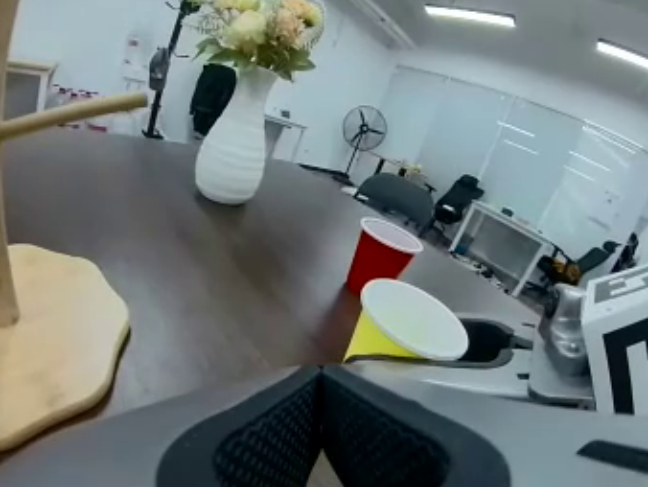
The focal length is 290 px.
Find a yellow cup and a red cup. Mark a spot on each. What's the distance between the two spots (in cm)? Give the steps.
Yellow cup: at (403, 323), depth ≈ 16.3 cm
Red cup: at (386, 248), depth ≈ 28.3 cm
Gap in the image plane ≈ 4.0 cm
Depth gap = 28.3 - 16.3 = 12.0 cm
Straight-line distance = √(gap in the image plane² + depth gap²) = √(4.0² + 12.0²) = 12.6 cm
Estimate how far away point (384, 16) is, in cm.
359.8
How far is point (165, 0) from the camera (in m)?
2.314
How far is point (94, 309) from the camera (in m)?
0.156
